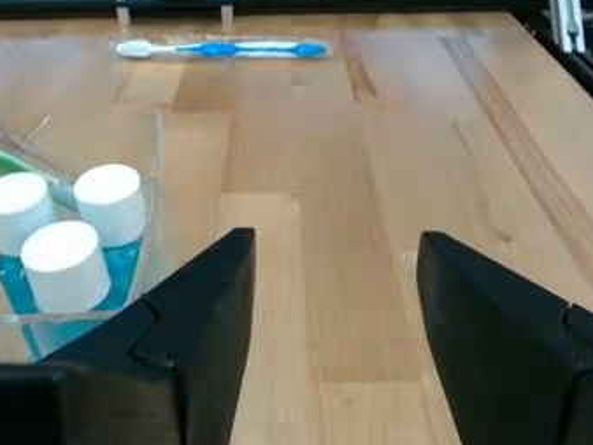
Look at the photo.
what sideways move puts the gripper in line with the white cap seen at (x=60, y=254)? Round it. 8 cm to the left or so.
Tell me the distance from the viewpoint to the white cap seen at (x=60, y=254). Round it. It's 17 cm away.
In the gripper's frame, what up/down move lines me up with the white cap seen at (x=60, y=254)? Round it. Move the gripper 3 cm down.
